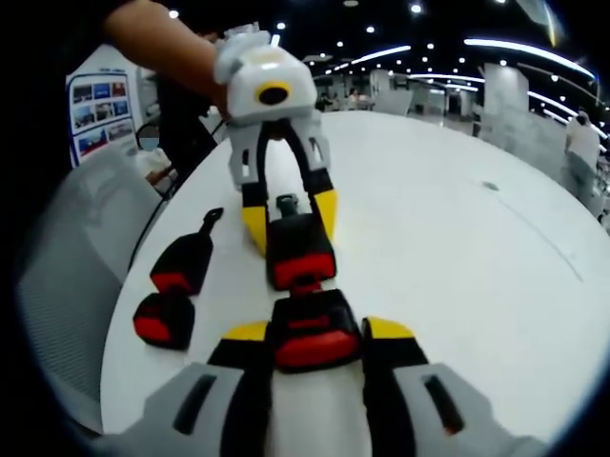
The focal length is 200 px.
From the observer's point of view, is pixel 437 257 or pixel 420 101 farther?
pixel 420 101

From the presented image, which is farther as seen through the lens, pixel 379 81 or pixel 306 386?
pixel 379 81

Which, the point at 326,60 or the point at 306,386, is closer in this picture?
the point at 306,386

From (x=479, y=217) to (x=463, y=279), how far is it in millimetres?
128

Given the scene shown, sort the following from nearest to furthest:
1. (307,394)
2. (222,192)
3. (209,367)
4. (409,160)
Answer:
(209,367), (307,394), (222,192), (409,160)

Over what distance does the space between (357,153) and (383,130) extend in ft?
1.039

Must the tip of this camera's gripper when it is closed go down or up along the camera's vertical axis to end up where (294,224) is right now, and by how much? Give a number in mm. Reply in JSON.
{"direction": "up", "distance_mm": 70}

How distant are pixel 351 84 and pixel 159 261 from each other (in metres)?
6.404

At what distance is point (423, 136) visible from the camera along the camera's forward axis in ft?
1.782

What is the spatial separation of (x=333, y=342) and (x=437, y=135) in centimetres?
78.9

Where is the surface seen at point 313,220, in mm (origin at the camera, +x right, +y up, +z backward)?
(1, 12, -179)

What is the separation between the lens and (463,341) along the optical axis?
97mm

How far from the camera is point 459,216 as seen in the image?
0.208 metres

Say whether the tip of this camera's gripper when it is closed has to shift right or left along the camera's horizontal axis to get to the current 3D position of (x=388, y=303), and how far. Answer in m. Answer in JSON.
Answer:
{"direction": "right", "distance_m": 0.053}

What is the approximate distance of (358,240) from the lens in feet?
0.636

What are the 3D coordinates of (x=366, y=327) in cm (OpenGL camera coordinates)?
(3.1, -5.4, -10.4)

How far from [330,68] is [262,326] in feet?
21.645

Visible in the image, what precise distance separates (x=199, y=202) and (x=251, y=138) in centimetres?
20.6

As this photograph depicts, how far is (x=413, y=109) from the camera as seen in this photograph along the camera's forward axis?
4.309 m

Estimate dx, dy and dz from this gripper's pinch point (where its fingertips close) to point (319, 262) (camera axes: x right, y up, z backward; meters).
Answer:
(0.002, 0.042, -0.016)

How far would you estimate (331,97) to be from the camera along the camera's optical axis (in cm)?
498.7

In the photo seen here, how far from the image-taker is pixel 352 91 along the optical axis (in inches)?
186.76

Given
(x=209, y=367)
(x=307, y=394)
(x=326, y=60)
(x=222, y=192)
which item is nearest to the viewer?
(x=209, y=367)

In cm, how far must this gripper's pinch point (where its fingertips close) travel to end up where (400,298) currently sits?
6.6

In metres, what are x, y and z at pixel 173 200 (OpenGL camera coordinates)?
(-0.286, 0.069, -0.344)

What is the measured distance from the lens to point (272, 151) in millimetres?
498

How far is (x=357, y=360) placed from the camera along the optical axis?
10.3 cm
